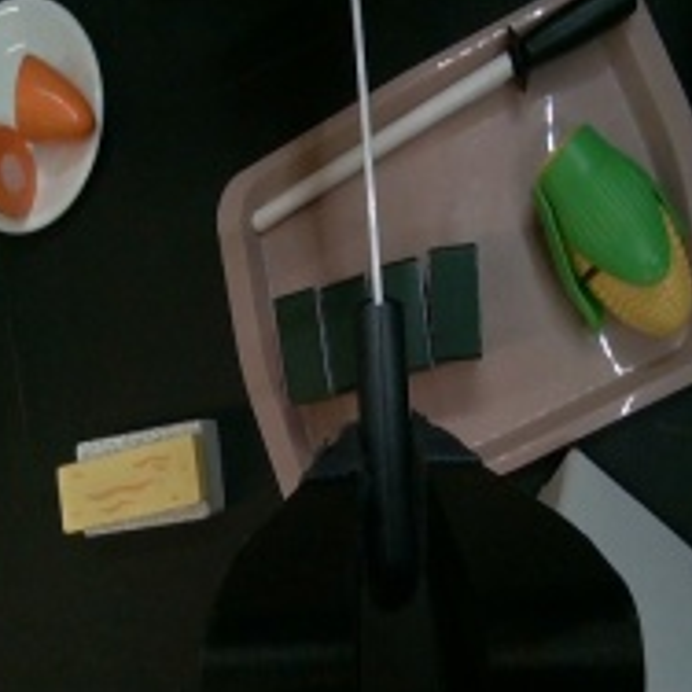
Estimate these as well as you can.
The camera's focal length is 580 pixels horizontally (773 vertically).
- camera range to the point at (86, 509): 0.277 m
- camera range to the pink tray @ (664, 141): 0.255 m
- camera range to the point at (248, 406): 0.295 m
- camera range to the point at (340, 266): 0.287 m
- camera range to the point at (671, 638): 0.199 m
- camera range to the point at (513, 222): 0.272 m
